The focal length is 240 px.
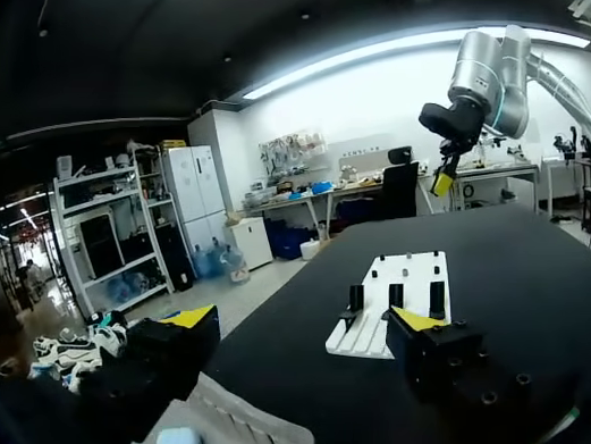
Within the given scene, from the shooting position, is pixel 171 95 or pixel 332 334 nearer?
pixel 332 334

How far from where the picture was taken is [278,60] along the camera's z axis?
297.2 centimetres

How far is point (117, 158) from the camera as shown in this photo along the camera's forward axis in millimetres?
2445

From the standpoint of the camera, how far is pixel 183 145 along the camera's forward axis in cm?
332.1

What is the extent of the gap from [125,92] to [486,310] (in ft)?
13.83

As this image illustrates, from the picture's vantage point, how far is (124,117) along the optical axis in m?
2.79

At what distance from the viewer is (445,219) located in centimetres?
66.5

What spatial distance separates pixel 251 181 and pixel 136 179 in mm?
2035

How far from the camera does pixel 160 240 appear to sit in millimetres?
2817

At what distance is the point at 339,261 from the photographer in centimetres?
58.0

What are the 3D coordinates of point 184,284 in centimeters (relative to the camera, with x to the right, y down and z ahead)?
(-146.9, 81.8, 284.6)

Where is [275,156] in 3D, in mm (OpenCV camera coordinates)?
(-343, -1089, 3865)

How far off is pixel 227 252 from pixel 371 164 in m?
2.19

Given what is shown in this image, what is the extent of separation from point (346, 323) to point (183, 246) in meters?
3.22

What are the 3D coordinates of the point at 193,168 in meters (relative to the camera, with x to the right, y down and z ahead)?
(-1.521, -0.787, 3.276)

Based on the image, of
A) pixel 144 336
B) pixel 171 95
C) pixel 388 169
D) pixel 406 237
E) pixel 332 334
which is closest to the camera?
pixel 144 336

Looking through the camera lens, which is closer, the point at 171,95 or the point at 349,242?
the point at 349,242

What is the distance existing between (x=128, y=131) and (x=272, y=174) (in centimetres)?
265.8

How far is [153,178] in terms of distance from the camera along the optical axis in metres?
3.04

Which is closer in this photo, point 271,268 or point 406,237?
point 406,237

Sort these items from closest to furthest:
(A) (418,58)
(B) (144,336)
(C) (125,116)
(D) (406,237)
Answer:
1. (B) (144,336)
2. (D) (406,237)
3. (A) (418,58)
4. (C) (125,116)

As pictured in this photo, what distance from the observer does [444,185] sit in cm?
34.2

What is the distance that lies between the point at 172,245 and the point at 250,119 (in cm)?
253.9
